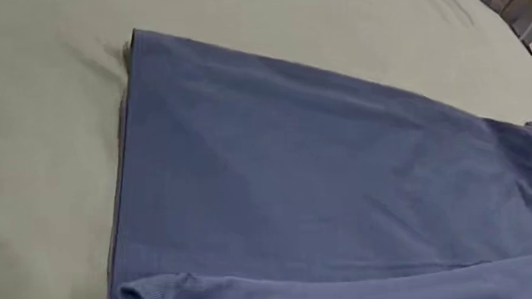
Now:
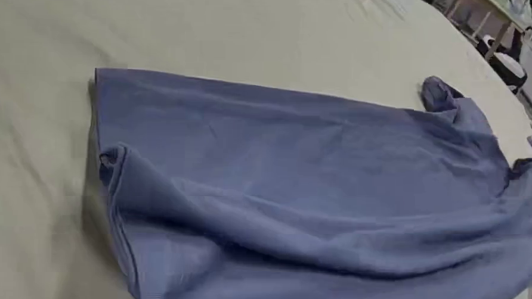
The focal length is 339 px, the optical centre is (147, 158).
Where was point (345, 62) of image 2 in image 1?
[442, 96]
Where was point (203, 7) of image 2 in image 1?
[270, 6]
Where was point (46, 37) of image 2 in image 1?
[41, 51]
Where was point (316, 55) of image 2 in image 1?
[412, 86]
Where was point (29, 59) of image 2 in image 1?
[9, 92]
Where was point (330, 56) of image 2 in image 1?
[426, 88]
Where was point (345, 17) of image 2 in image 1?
[429, 28]
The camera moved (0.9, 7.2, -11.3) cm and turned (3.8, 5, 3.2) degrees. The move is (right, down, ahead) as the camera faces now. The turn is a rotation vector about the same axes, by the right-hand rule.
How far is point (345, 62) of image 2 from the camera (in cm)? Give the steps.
Same point in image 1: (442, 96)
Lens distortion: too large to triangulate
Estimated depth ≈ 41.4 cm
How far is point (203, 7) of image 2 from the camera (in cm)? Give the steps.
Same point in image 1: (270, 6)
Lens distortion: too large to triangulate
Estimated depth ≈ 42.4 cm
